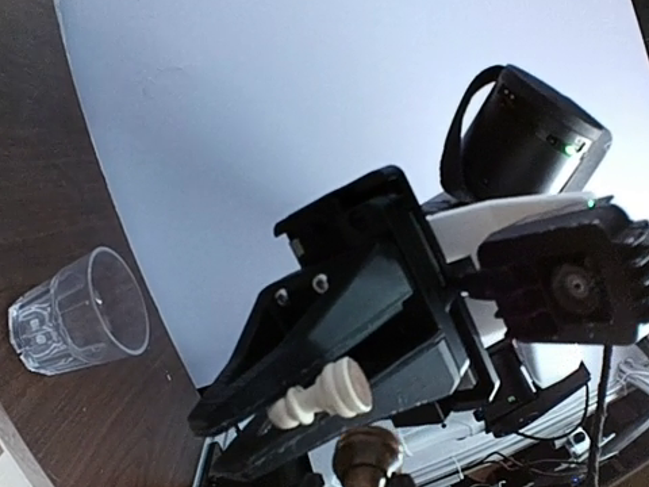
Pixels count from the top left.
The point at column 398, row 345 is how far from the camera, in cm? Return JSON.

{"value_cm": 15.0}

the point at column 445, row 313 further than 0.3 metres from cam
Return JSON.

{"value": false}

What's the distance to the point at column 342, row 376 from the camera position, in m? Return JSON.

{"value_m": 0.114}

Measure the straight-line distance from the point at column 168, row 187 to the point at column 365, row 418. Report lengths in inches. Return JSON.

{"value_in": 22.2}

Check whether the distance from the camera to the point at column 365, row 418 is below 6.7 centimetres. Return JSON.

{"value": false}

